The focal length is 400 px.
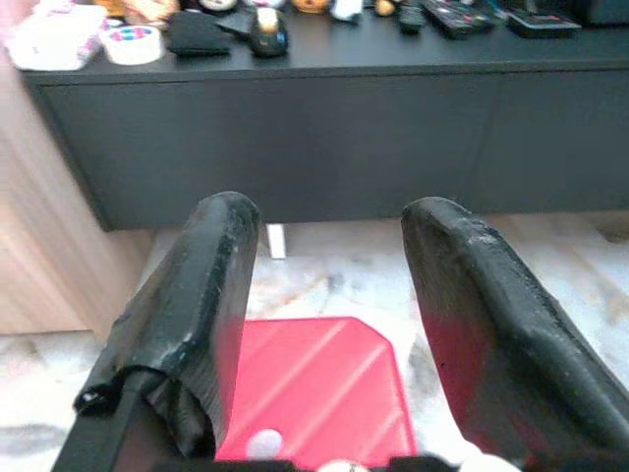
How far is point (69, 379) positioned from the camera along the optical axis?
839 millimetres

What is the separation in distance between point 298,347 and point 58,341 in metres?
0.771

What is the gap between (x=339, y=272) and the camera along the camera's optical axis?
104.6cm

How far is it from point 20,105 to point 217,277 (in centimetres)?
74.9

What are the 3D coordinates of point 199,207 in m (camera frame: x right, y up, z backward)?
(-0.025, 0.004, -0.088)

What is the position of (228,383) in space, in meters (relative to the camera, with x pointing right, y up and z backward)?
(-0.015, -0.029, -0.072)

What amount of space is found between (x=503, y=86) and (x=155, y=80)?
58.2 cm

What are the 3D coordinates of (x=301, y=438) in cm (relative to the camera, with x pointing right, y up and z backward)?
(-1.0, -18.4, -34.1)

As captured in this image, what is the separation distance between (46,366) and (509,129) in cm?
107.5

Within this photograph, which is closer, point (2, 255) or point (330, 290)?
point (2, 255)

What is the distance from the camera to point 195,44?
2.188 ft

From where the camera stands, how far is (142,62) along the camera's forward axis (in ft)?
2.146

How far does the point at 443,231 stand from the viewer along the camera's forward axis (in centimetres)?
7.6

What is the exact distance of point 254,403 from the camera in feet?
1.193

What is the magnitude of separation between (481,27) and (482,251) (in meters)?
0.830

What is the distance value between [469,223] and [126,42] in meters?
0.715

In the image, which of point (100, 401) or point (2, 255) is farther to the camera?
point (2, 255)

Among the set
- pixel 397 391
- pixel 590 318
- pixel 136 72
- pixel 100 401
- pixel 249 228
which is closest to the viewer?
pixel 100 401

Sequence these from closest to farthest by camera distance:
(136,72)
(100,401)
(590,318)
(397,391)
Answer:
(100,401)
(397,391)
(136,72)
(590,318)

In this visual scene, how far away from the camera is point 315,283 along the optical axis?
1.023 m

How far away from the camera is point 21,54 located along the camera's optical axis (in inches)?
24.05

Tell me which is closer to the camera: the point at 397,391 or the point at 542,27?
the point at 397,391

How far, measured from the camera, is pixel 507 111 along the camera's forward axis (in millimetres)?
703
